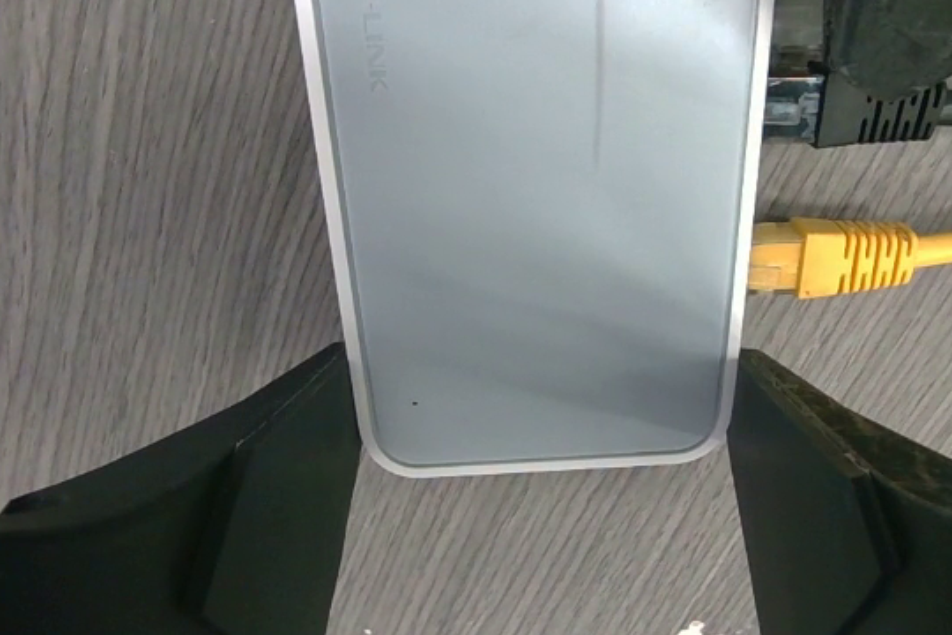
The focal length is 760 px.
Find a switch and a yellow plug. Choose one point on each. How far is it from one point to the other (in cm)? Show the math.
Switch: at (540, 177), depth ~ 11.9 cm
Yellow plug: at (831, 256), depth ~ 13.7 cm
Offset across the image ~ 5.3 cm
Depth offset = 13.7 - 11.9 = 1.8 cm
Total distance = sqrt(offset across the image**2 + depth offset**2) = sqrt(5.3**2 + 1.8**2) = 5.6 cm
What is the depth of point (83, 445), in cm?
16.2
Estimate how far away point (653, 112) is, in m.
0.116
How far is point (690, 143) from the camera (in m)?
0.119
